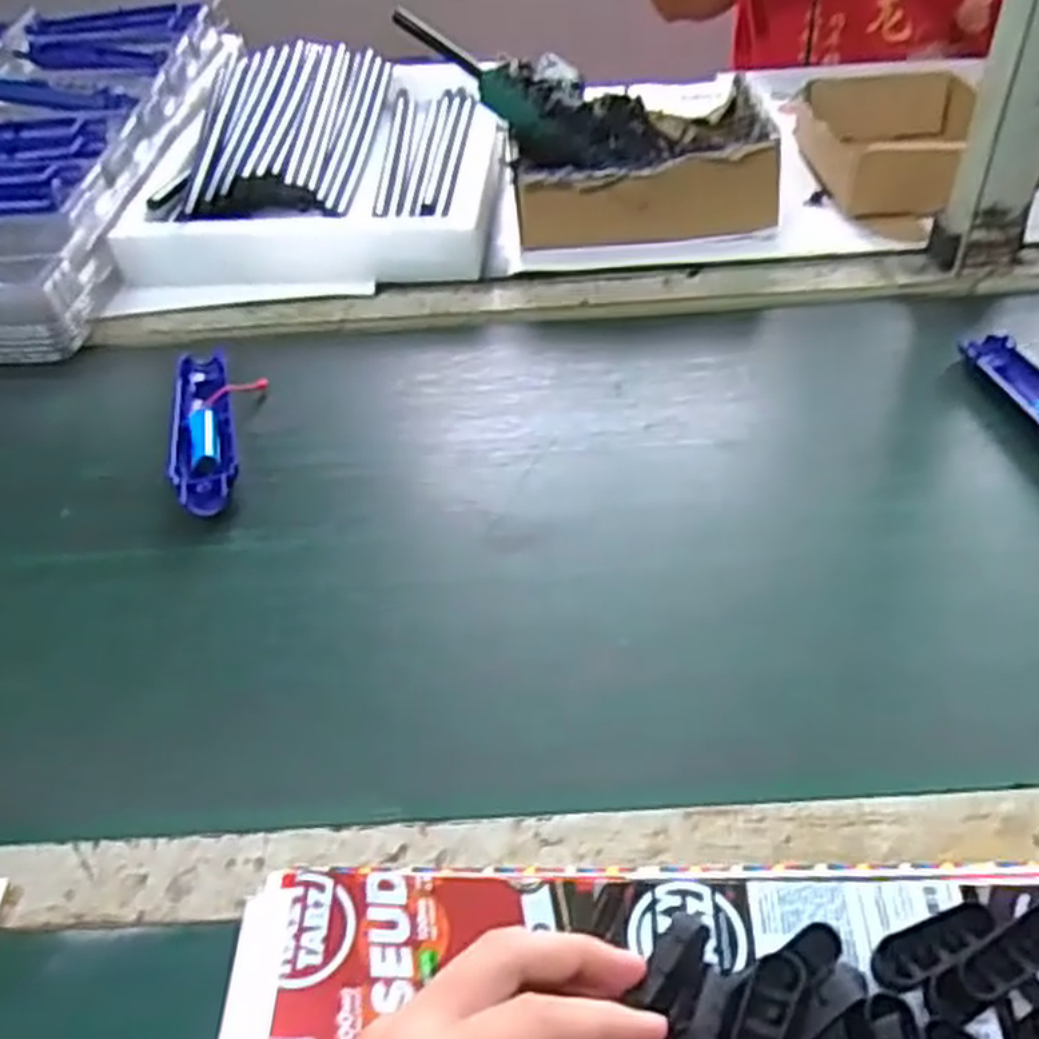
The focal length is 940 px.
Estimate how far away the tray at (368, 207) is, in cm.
84.5
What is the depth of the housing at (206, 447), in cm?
60.9
